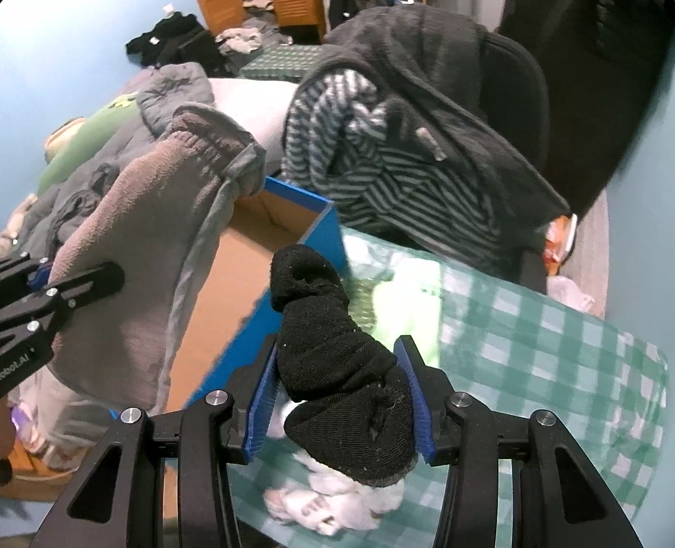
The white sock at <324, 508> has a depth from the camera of 213 mm.
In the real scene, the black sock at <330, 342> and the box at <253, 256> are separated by 321 mm, point to point.
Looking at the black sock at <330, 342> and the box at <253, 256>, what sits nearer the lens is the black sock.
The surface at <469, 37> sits 314 mm from the camera.
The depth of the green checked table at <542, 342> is 285 mm.
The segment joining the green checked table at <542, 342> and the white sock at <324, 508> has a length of 297 mm.
